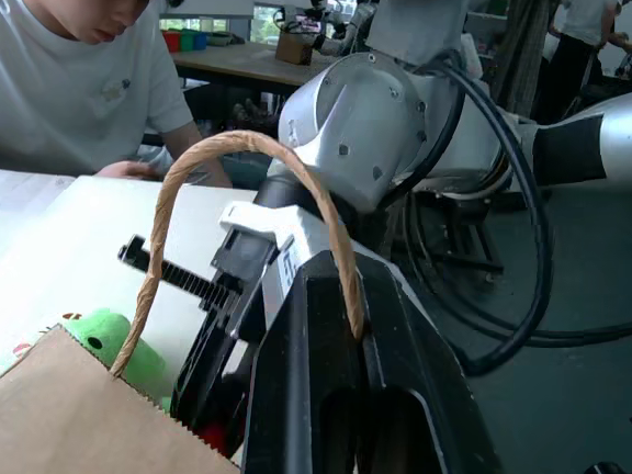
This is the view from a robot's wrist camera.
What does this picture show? It shows a robot gripper holding a paper bag by its handle at a white table, with a robot arm and a person nearby.
I want to know how far the green toy at pixel (x=106, y=337) is from the spot at pixel (x=241, y=473). Report lengths in millimetres. Roughly is fine. They're about 228mm apart.
If I'm looking through this camera, how far away is the green toy at pixel (x=106, y=337)? Report lengths in millimetres. Roughly is fine. Roughly 254mm.
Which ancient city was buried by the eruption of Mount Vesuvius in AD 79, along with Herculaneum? Pompeii
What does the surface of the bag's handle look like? It has a twisted, rope-like texture.
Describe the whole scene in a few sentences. A black gripper holds the twisted handle of a brown paper bag, with a green toy with a dark eye next to the bag on a white surface. A silver and white robot arm with thick black cables is behind the gripper. A person in a white T-shirt sits at the upper left, and the room behind has tables, equipment and another person.
